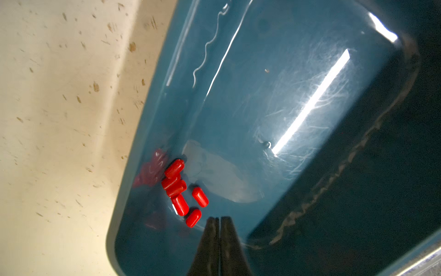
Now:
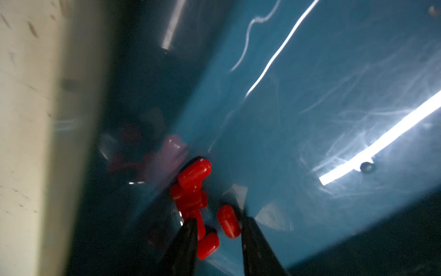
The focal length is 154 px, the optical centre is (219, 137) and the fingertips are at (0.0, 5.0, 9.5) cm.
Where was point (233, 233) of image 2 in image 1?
[204, 203]
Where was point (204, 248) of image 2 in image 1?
[191, 219]
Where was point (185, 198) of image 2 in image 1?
[171, 186]
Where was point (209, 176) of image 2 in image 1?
[184, 169]
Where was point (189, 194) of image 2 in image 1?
[173, 183]
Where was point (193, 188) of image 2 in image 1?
[176, 179]
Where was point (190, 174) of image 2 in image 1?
[172, 170]
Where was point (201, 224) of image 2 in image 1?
[184, 203]
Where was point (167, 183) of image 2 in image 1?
[159, 177]
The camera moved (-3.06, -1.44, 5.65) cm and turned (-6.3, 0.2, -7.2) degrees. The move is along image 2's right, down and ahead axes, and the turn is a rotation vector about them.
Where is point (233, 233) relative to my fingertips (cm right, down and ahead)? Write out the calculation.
In image 1: (204, 203)
Lens distortion: small
With the camera's turn undone = (204, 203) rotated by (6.3, -0.2, 7.2) degrees = (197, 182)
Parallax in y = 182 - 233 = -51 px
Pixels from centre = 182 - 137 = 45 px
Depth = (focal length * move down - pixels from centre * move ahead) / parallax = (154 * (-1.44) - 45 * 5.65) / (-51) = (-221.76 - 254.25) / (-51) = -476.01 / (-51) = 9.3 cm
Right of the camera: about 0.9 cm
Down from the camera: about 5.5 cm
Offset = (right, down, depth) - fingertips = (0.9, 5.5, 9.3) - (0.0, 5.0, 9.5) = (0.9, 0.5, -0.2) cm
If I closed now, would that point be between the fingertips? yes
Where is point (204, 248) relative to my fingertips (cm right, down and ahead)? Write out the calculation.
In image 1: (191, 219)
Lens distortion: small
With the camera's turn undone = (191, 219) rotated by (6.3, -0.2, 7.2) degrees = (183, 195)
Parallax in y = 195 - 248 = -53 px
Pixels from centre = 195 - 137 = 58 px
Depth = (focal length * move down - pixels from centre * move ahead) / parallax = (154 * (-1.44) - 58 * 5.65) / (-53) = (-221.76 - 327.7) / (-53) = -549.46 / (-53) = 10.4 cm
Right of the camera: about -1.0 cm
Down from the camera: about 7.0 cm
Offset = (right, down, depth) - fingertips = (-1.0, 7.0, 10.4) - (0.0, 5.0, 9.5) = (-1.0, 2.0, 0.9) cm
If I closed now, would that point be between the fingertips? no
